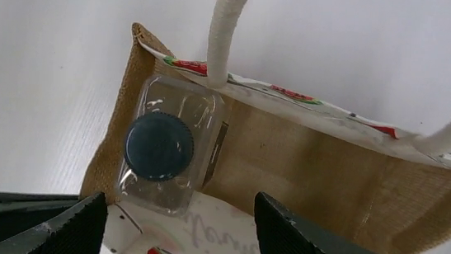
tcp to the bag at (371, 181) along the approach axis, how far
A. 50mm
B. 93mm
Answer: B
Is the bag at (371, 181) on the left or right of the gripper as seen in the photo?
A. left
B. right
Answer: B
